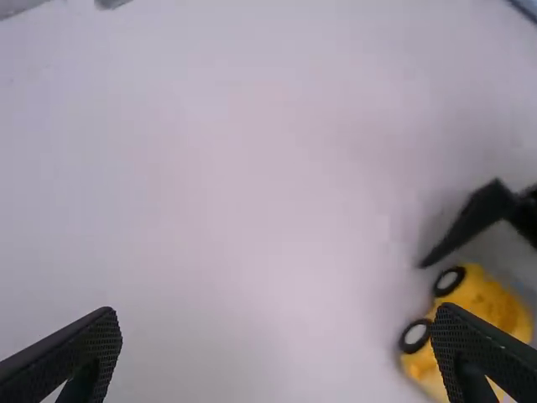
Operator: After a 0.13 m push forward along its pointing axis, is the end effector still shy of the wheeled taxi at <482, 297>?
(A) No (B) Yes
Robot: (A) No
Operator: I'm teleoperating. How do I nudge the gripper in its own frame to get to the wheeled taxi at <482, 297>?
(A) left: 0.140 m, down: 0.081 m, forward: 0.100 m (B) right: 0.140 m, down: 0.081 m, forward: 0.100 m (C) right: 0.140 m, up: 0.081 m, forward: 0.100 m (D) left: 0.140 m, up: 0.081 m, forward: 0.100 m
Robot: (B) right: 0.140 m, down: 0.081 m, forward: 0.100 m
